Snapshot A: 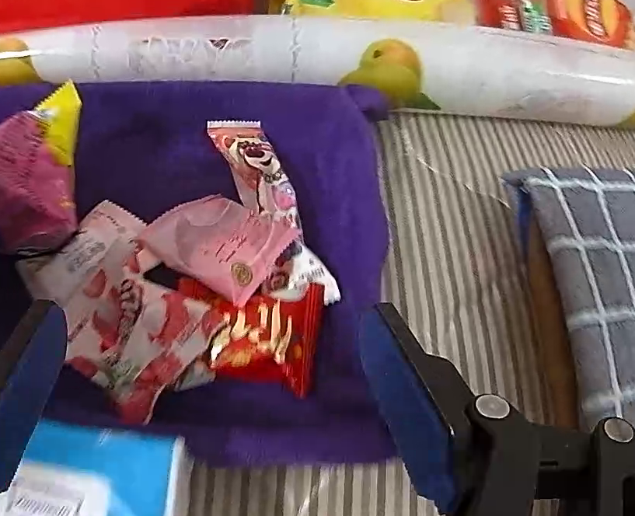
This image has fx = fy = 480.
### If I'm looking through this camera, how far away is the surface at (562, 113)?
roughly 0.318 meters

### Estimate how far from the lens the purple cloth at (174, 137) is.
roughly 0.279 meters

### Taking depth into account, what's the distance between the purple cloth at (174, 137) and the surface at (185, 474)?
roughly 0.202 meters

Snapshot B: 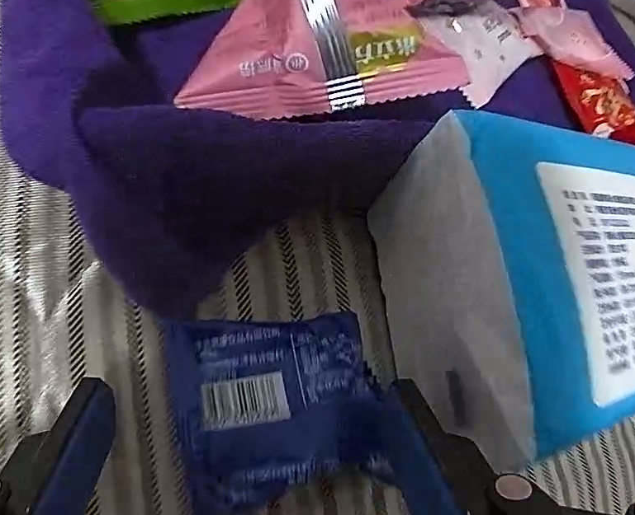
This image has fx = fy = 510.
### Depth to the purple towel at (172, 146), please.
roughly 0.109 meters

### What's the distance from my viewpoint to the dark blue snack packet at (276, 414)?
roughly 0.120 meters

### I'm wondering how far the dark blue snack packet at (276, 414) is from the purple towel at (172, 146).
roughly 0.068 meters

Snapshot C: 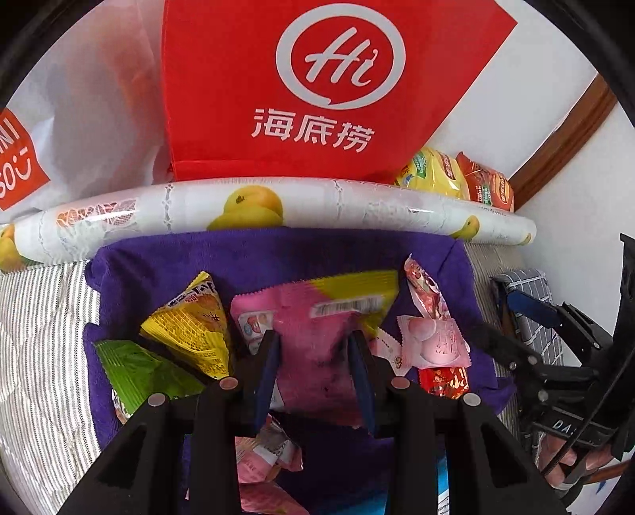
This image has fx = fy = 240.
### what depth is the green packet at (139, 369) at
roughly 0.086 meters

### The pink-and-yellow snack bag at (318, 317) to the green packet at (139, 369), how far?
roughly 0.092 meters

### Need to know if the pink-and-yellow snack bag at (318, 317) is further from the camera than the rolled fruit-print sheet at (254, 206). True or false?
false

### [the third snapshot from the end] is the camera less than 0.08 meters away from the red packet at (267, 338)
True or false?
false

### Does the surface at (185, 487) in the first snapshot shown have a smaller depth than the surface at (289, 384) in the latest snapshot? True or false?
false

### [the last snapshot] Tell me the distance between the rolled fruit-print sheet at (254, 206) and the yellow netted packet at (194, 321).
roughly 0.083 meters

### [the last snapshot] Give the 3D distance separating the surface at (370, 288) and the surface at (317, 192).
roughly 0.085 meters

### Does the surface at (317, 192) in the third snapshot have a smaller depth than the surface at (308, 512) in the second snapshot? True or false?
false

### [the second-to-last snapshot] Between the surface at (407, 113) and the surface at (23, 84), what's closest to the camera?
the surface at (23, 84)

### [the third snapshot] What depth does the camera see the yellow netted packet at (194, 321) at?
roughly 0.116 meters

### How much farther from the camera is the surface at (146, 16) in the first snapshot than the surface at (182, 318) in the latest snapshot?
0.162 meters

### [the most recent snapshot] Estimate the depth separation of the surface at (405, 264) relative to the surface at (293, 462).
roughly 0.117 meters

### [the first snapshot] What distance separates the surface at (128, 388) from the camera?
roughly 0.196 meters

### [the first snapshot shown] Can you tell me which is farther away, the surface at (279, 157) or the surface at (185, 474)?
the surface at (279, 157)

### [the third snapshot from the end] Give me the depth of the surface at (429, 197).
roughly 0.296 meters

